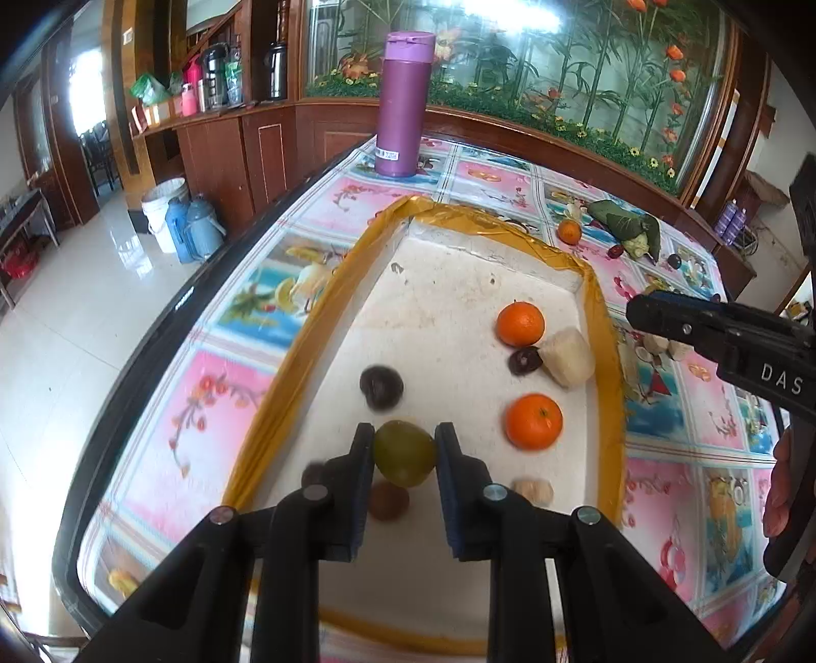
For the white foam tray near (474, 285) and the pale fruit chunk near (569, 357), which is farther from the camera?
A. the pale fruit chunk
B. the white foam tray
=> B
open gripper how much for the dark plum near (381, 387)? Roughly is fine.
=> 23 mm
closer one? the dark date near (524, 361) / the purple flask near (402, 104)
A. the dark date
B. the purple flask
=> A
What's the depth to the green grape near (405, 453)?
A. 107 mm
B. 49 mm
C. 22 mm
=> A
